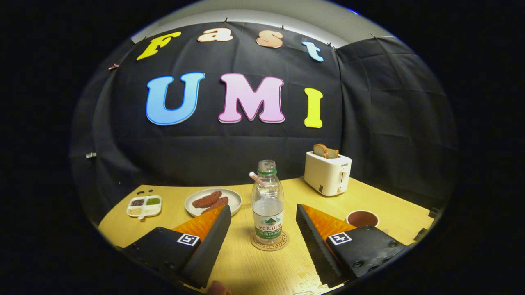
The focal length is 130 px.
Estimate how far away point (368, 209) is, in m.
0.34
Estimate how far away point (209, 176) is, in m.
0.65
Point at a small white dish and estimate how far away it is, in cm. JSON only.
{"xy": [234, 197], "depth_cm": 49.6}
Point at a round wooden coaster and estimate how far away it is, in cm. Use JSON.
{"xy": [263, 247], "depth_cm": 23.9}
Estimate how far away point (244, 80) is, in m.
0.65
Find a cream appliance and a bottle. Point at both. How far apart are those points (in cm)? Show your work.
Cream appliance: pixel (327, 171), depth ≈ 47.3 cm
Bottle: pixel (268, 194), depth ≈ 21.4 cm
Offset across the image ≈ 22.7 cm
Depth offset = 47.3 − 21.4 = 25.9 cm
Straight-line distance = √(offset across the image² + depth offset²) = √(22.7² + 25.9²) = 34.4 cm
